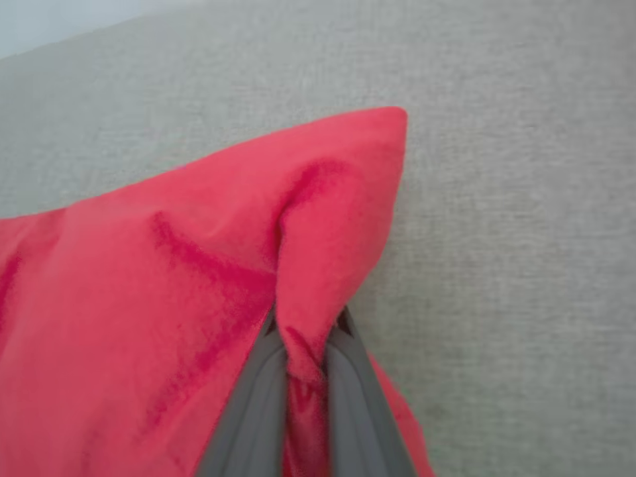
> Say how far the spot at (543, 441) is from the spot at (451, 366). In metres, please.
about 0.034 metres
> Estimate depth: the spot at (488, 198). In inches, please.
about 5.1 inches
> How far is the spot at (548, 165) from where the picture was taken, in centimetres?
about 12.9 centimetres
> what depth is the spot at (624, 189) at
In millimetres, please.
about 118 millimetres
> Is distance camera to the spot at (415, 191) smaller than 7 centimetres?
no
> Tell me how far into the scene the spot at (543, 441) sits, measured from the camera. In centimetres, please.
about 10.1 centimetres
